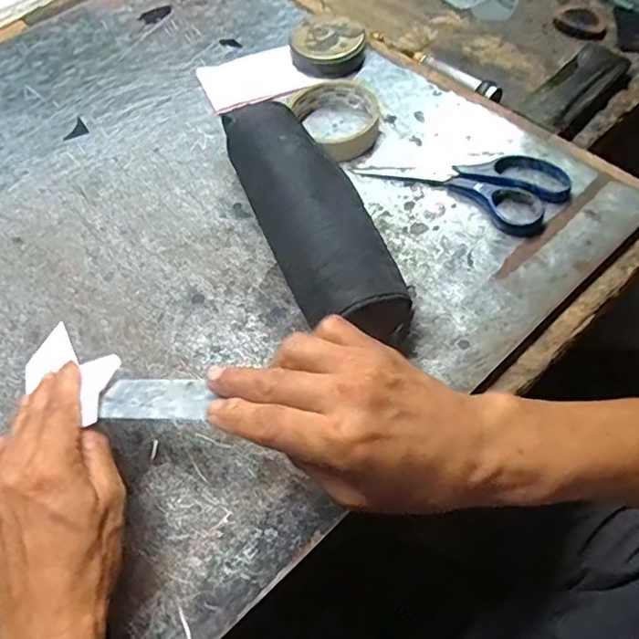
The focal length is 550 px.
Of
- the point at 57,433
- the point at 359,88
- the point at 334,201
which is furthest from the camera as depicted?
the point at 359,88

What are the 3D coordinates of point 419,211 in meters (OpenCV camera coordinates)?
(0.084, -0.091, 0.463)

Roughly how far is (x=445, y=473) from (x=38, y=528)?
0.208 metres

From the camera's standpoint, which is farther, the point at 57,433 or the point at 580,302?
the point at 580,302

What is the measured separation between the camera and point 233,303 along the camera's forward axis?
0.429 m

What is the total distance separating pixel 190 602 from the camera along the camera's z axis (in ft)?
1.064

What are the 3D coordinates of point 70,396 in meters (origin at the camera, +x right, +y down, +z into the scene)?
(-0.151, 0.047, 0.333)

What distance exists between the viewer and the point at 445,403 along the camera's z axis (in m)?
0.280

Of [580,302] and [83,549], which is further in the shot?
[580,302]

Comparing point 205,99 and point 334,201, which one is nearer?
point 334,201

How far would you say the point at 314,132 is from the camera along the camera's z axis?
527 mm

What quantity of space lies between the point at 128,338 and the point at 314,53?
0.338 m

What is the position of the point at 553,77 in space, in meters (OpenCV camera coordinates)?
(0.243, -0.252, 0.570)

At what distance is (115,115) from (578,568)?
602 millimetres

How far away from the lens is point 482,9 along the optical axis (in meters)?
0.642

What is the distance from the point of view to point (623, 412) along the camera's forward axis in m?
0.300

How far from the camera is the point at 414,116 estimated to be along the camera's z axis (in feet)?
1.706

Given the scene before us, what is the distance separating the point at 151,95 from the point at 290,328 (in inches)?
12.37

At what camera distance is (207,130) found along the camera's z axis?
528 millimetres

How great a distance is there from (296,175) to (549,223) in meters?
0.205

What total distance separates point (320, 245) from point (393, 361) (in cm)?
11.8

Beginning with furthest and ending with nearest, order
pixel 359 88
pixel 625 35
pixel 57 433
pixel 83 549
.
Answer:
pixel 625 35
pixel 359 88
pixel 57 433
pixel 83 549

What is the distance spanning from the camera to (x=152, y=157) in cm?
51.3
